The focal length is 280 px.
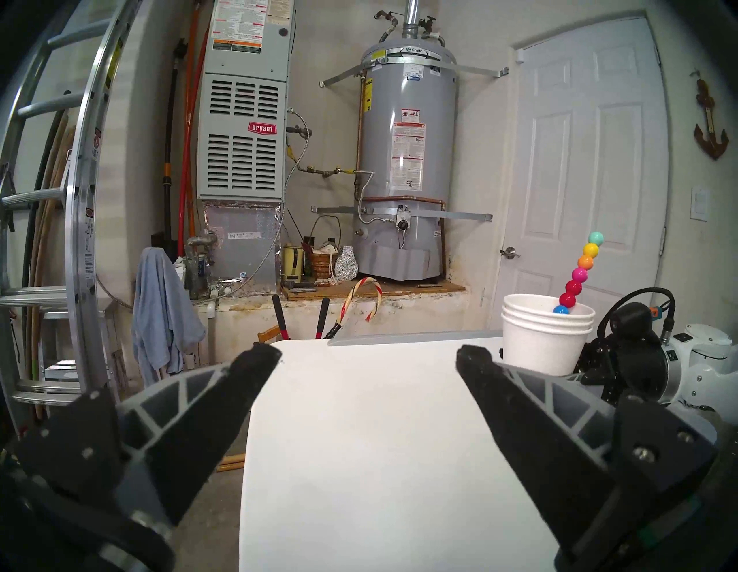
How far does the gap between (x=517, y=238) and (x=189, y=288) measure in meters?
1.688

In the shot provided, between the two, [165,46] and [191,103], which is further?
[191,103]

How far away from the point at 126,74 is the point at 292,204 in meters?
1.213

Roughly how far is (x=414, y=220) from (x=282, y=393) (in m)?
1.405

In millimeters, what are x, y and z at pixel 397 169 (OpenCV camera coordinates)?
(165, -667, 1585)

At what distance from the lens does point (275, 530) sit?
0.601 ft

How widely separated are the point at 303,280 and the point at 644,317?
1.501 m

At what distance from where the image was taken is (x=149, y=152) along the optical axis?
1.155 metres

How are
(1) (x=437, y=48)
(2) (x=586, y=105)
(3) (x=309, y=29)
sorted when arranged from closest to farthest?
1. (2) (x=586, y=105)
2. (1) (x=437, y=48)
3. (3) (x=309, y=29)

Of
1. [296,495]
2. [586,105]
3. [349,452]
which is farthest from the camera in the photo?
[586,105]

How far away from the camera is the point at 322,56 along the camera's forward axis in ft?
5.796

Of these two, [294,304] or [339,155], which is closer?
[294,304]

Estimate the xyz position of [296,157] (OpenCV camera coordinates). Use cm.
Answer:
(-48.9, -87.0, 184.5)

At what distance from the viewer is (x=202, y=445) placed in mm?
76

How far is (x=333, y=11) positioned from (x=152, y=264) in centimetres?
217.1

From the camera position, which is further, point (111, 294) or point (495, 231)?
point (495, 231)

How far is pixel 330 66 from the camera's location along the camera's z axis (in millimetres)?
1804

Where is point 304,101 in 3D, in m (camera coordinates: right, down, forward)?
(-0.442, -1.256, 1.796)

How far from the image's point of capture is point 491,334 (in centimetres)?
60.3

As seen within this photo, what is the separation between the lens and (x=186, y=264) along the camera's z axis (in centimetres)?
120.6

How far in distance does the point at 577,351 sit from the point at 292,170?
1833 mm

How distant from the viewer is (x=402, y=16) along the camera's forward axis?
180.8 cm

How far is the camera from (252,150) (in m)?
1.104
